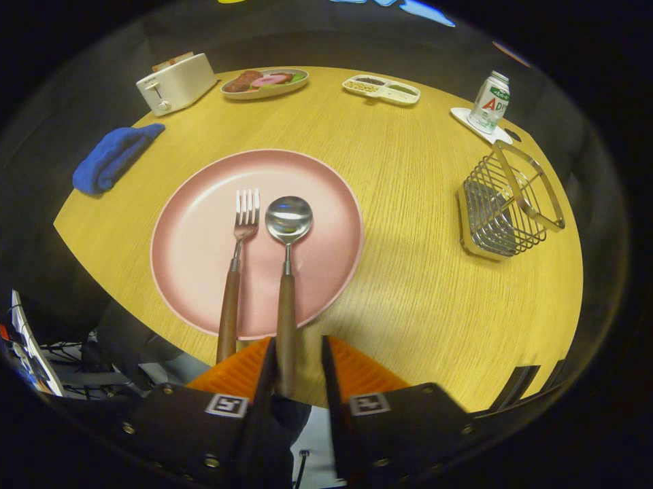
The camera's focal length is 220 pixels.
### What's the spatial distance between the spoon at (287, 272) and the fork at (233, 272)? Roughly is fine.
They're about 4 centimeters apart.

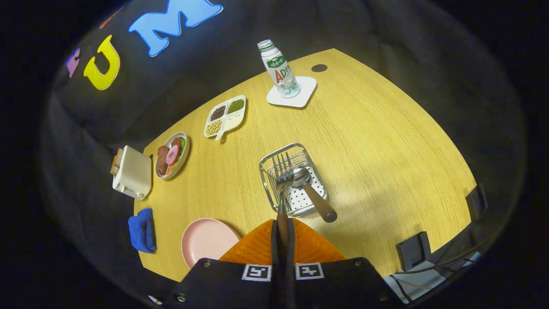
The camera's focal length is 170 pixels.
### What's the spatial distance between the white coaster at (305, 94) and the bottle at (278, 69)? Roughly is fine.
They're about 11 centimeters apart.

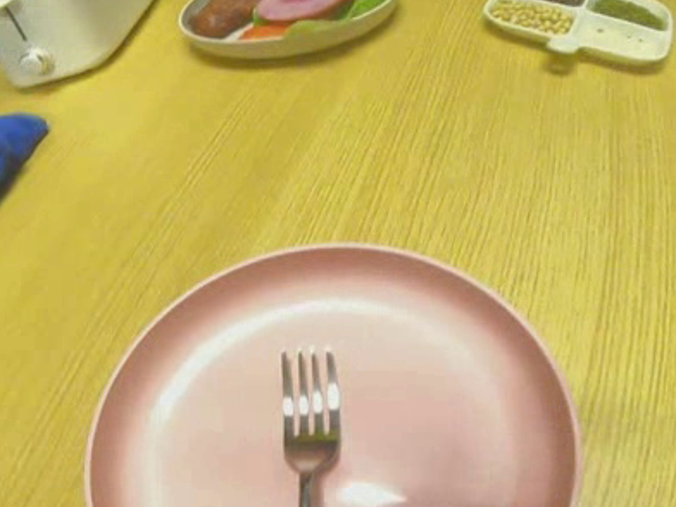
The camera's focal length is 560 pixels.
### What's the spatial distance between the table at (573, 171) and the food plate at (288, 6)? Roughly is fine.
They're about 29 centimeters apart.

